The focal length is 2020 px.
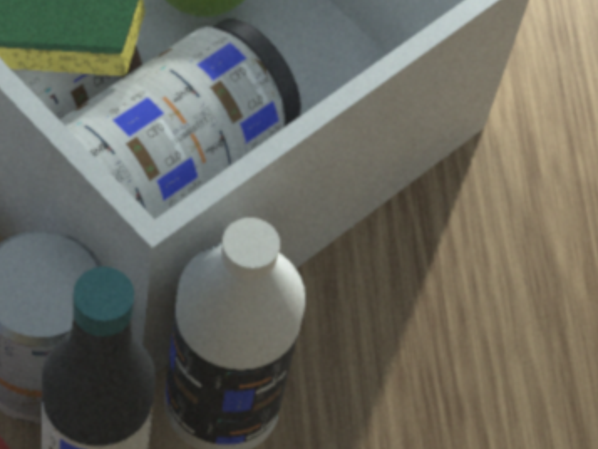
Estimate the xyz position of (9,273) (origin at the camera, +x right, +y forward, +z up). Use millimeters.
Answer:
(-162, 1121, -28)

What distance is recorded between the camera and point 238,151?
1.235 metres

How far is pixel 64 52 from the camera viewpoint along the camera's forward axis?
3.988 ft

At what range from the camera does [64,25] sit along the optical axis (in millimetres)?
1222

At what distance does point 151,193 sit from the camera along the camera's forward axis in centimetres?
119.8

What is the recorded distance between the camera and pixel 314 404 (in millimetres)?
1223

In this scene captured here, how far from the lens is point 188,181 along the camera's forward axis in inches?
47.82

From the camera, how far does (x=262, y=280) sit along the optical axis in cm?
106.4

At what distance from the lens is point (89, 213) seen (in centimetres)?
111.4

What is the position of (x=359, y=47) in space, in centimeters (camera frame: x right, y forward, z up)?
(4.1, 135.8, 11.9)

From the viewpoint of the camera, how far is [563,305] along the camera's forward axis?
1278 millimetres
